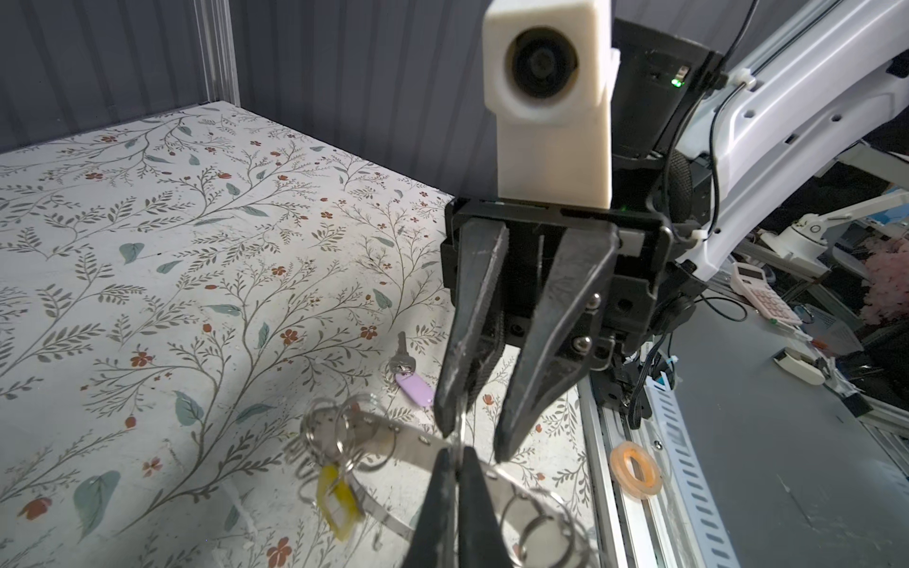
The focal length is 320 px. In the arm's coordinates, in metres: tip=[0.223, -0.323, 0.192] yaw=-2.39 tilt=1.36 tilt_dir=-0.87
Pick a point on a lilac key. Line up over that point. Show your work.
Lilac key: at (403, 366)
Spot straight below the gripper: below the image
Gap right in the image ~ -0.005 m
Gap up in the image ~ 0.162 m
Image right, in the arm's axes = (cos(yaw), sin(yaw)) = (cos(-2.39), sin(-2.39)) = (-0.731, -0.683)
Image up, in the arm's axes = (-sin(yaw), cos(yaw)) = (0.683, -0.731)
Move = gap right * image right + gap up * image up = -0.005 * (-0.731, -0.683) + 0.162 * (0.683, -0.731) = (0.114, -0.115) m
New position = tip + move = (0.223, -0.323) + (0.114, -0.115) = (0.337, -0.438) m
Length of the move = sqrt(0.114**2 + (-0.115)**2) = 0.162 m
Lined up before moving (within 0.02 m)? 0.162 >= 0.02, so no
